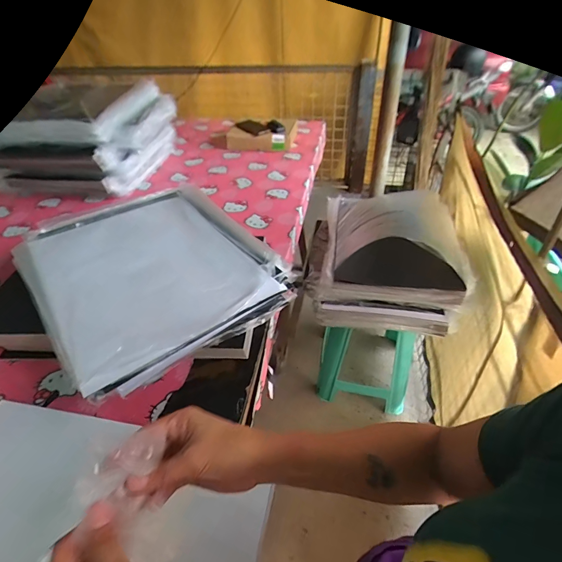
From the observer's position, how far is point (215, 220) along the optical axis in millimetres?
887

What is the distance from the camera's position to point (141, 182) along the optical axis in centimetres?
133.3

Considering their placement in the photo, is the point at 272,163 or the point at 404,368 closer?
the point at 272,163

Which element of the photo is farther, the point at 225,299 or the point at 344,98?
the point at 344,98

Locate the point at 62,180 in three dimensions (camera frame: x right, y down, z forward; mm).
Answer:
(-773, -356, 1247)

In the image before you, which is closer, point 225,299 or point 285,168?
point 225,299

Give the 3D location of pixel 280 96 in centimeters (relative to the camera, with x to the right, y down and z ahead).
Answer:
(-0.4, -102.3, 195.7)

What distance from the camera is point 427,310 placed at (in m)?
1.12

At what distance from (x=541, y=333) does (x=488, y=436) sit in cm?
57.9

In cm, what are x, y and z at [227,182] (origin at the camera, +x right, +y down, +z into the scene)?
(-20.2, -36.9, 132.2)

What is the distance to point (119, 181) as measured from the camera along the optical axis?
1229 millimetres

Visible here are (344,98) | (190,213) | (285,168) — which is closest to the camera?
(190,213)

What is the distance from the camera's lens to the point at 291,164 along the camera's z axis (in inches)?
53.98

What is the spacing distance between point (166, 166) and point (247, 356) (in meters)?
1.10

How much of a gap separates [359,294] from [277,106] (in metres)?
1.41

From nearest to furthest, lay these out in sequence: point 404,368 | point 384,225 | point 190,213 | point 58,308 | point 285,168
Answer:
point 58,308
point 190,213
point 384,225
point 285,168
point 404,368

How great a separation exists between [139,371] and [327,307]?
2.216 feet

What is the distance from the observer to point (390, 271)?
1.11 m

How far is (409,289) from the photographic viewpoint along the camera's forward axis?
107.0cm

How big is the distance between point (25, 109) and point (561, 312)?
167.5cm

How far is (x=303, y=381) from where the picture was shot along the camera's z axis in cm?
168.6

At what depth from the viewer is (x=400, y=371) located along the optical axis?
5.175ft

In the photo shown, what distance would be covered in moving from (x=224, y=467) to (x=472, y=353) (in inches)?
42.67
